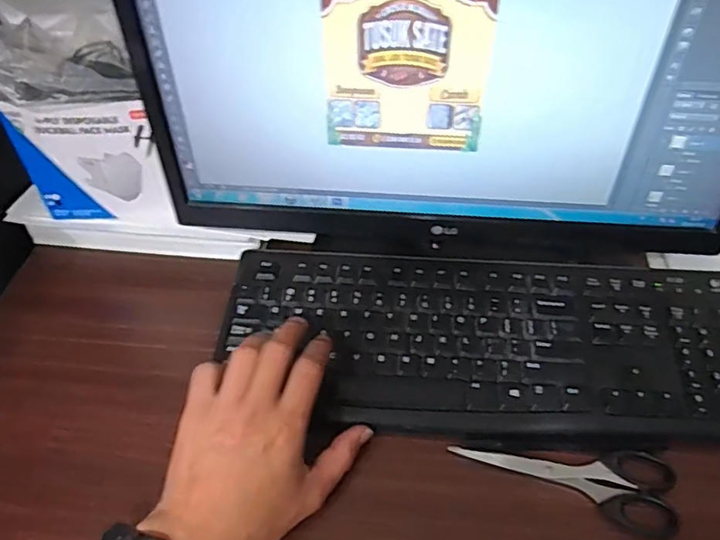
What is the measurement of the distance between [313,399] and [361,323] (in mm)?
100

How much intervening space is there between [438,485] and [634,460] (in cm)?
14.1

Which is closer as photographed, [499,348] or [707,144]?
[707,144]

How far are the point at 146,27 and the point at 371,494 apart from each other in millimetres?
346

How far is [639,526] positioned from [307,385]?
243 mm

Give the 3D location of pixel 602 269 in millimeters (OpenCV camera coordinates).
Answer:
(213, -1, 488)

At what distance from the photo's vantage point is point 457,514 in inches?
15.80

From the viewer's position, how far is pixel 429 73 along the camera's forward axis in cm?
36.4

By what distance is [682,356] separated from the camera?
0.437 meters

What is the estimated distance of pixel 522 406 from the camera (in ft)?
1.373

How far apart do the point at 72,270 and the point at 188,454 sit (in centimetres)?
28.4

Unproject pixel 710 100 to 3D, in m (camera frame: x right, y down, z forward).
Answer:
(0.227, -0.110, 0.357)

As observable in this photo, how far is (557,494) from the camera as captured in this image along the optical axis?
39.7 cm

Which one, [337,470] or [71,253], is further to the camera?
[71,253]

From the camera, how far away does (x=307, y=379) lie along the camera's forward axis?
1.251 feet

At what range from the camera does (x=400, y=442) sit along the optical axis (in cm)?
41.5

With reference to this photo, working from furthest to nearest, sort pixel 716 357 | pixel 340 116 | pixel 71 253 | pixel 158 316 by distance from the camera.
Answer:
pixel 71 253
pixel 158 316
pixel 716 357
pixel 340 116

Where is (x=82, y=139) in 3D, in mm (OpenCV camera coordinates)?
(-221, -105, 458)

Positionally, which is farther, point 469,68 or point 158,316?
point 158,316

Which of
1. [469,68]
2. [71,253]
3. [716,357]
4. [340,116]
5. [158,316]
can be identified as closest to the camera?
[469,68]

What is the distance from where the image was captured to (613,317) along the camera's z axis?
458 millimetres

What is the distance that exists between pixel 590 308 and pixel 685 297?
3.32 inches

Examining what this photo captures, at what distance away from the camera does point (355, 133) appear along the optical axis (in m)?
0.401
